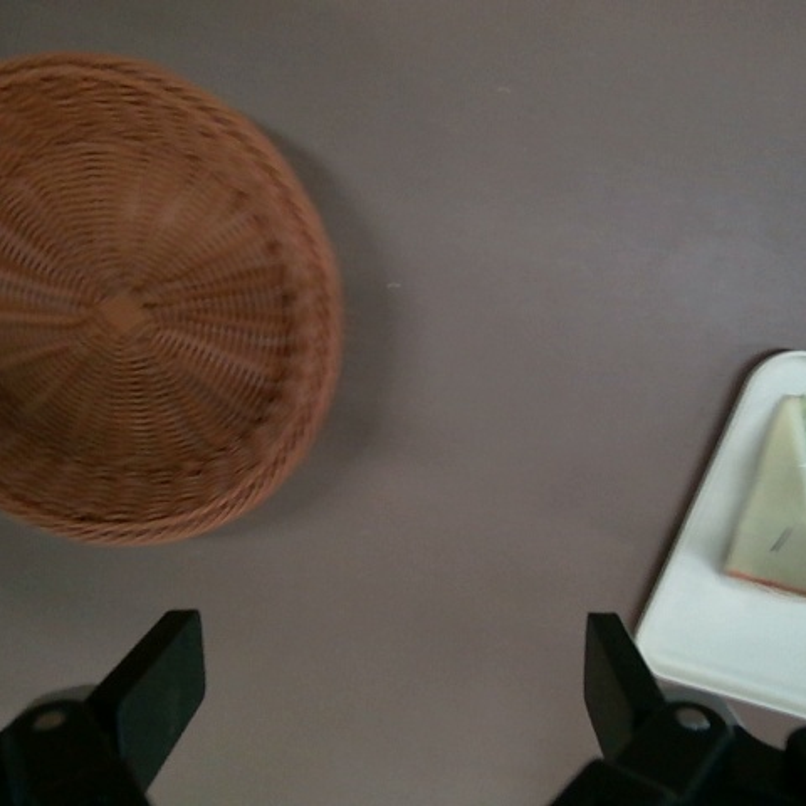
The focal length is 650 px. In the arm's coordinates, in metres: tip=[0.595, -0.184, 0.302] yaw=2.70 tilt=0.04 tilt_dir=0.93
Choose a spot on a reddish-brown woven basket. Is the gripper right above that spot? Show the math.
Reddish-brown woven basket: pixel (125, 303)
Spot straight below the gripper: (431, 397)
Offset right in the picture ≈ -0.199 m
Offset up in the picture ≈ 0.070 m
Picture right, in the arm's axes = (cos(yaw), sin(yaw)) = (cos(2.70), sin(2.70)) = (-0.904, 0.427)
Picture up, in the arm's axes = (-sin(yaw), cos(yaw)) = (-0.427, -0.904)
Move = offset right · picture right + offset up · picture up = -0.199 · (-0.904, 0.427) + 0.070 · (-0.427, -0.904) = (0.150, -0.148) m
Target = tip + move = (0.595, -0.184) + (0.150, -0.148) = (0.745, -0.332) m
Length of the move = √(0.150² + (-0.148)²) = 0.211 m
Lined up (within 0.02 m)? 0.211 ≥ 0.02, so no
